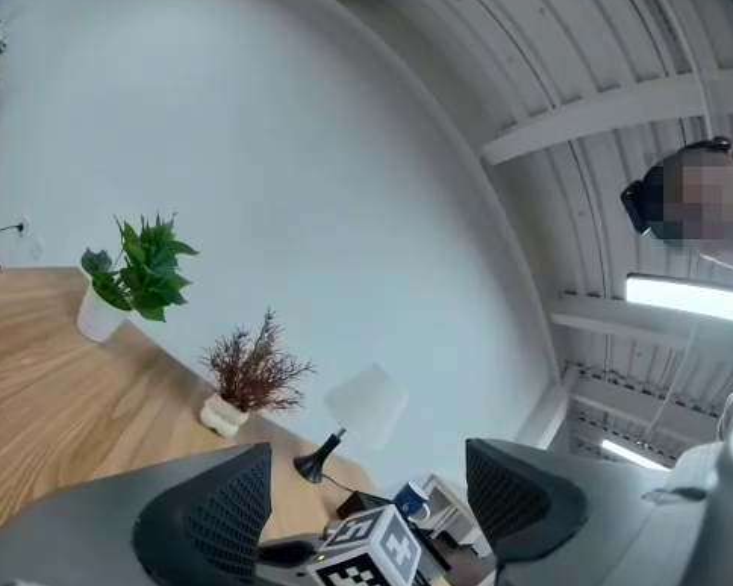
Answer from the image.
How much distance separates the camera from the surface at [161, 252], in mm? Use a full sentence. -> The surface at [161, 252] appears at a camera distance of 372 millimeters.
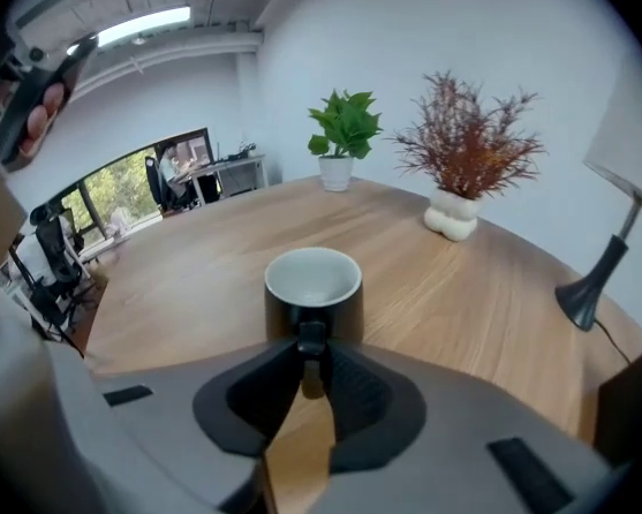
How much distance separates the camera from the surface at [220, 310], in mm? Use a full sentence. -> The surface at [220, 310] appears at a camera distance of 187 millimeters.
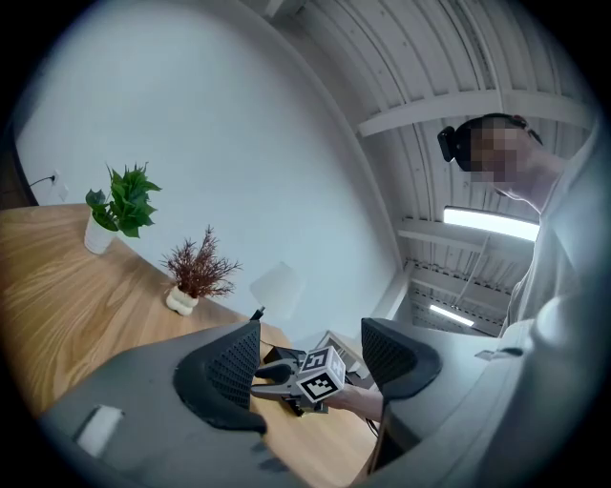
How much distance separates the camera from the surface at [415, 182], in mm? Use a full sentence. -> The surface at [415, 182] appears at a camera distance of 1619 millimeters.
